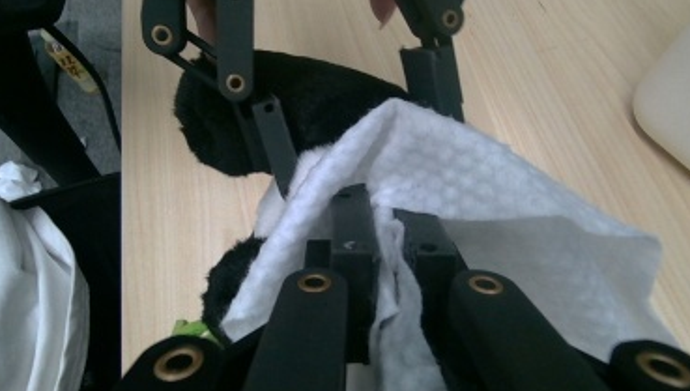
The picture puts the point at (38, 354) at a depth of 282 mm.
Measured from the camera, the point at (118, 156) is 1065 mm away.
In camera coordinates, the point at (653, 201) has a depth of 258 mm.
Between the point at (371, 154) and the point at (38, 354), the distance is 311 mm.
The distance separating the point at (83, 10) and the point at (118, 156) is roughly 598 mm.
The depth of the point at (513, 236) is 103 mm.
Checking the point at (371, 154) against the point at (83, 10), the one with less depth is the point at (371, 154).
